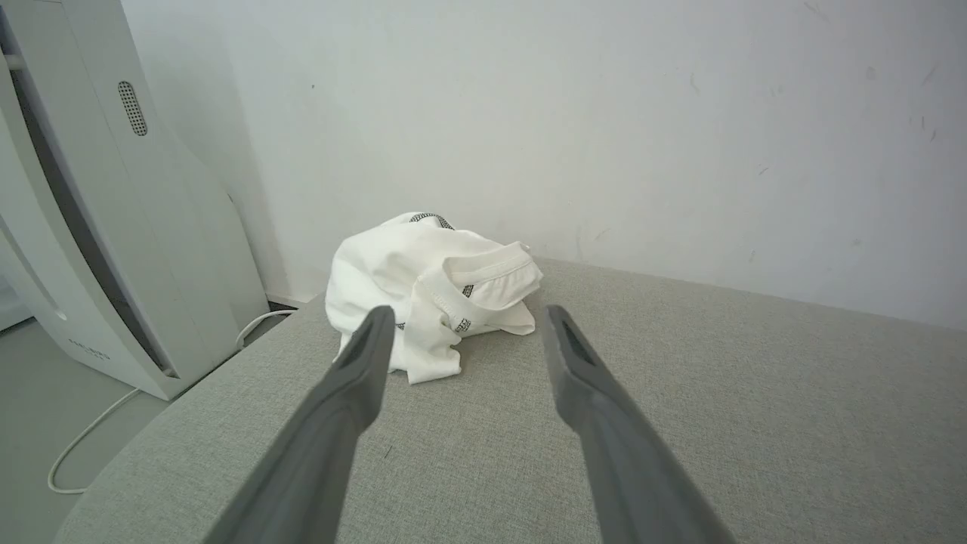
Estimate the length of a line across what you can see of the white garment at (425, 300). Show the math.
True size ~ 18.7 cm
Opposite edges: (332, 270), (528, 333)
Size in the image = sqrt((528 - 332)**2 + (333 - 270)**2) = 206 px
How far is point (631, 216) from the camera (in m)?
0.612
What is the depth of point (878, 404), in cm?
26.6
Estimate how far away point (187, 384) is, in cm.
80.5
